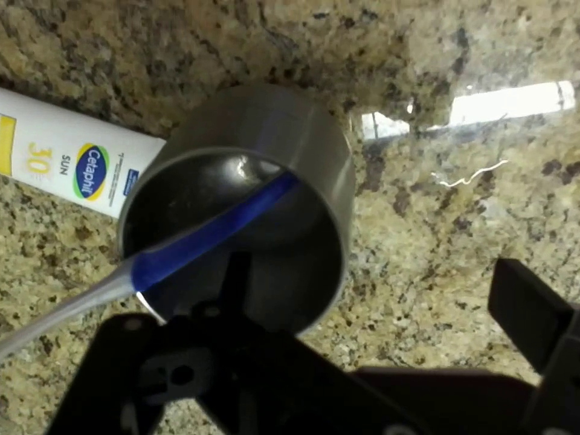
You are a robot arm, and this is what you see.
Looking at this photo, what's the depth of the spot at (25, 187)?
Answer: 27.4 cm.
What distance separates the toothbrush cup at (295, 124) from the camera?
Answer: 16.6 cm.
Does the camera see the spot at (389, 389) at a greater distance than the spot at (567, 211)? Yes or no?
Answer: No.
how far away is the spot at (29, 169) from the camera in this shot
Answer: 24.6 cm.
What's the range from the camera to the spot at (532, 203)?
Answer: 24.3 cm.
